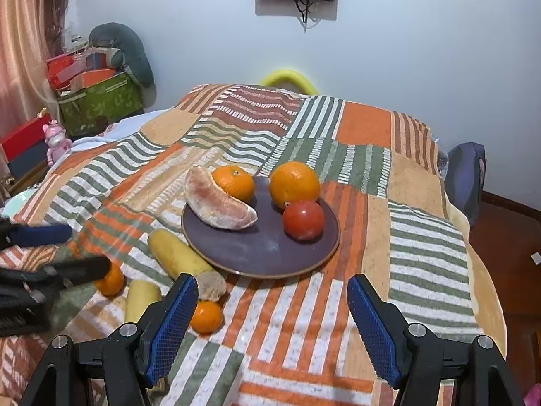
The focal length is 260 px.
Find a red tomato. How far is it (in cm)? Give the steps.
Pixel: (302, 219)
Endpoints: (282, 221), (325, 221)
Size in pixels = 325 − 282 = 43 px
Actual size ≈ 5.0 cm
Depth = focal length × actual size / size in pixels = 260 × 5.0 / 43 = 30.2 cm
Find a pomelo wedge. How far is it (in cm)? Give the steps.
Pixel: (218, 206)
Endpoints: (201, 220), (225, 192)
Size in pixels = √((225 − 201)² + (220 − 192)²) = 37 px
Actual size ≈ 4.5 cm
Depth = focal length × actual size / size in pixels = 260 × 4.5 / 37 = 31.6 cm
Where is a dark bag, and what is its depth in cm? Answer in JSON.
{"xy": [467, 176], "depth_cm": 101.4}
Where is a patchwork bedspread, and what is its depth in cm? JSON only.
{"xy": [361, 172], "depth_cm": 40.4}
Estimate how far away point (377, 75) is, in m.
1.079
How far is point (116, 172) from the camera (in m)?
0.385
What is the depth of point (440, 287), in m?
0.250
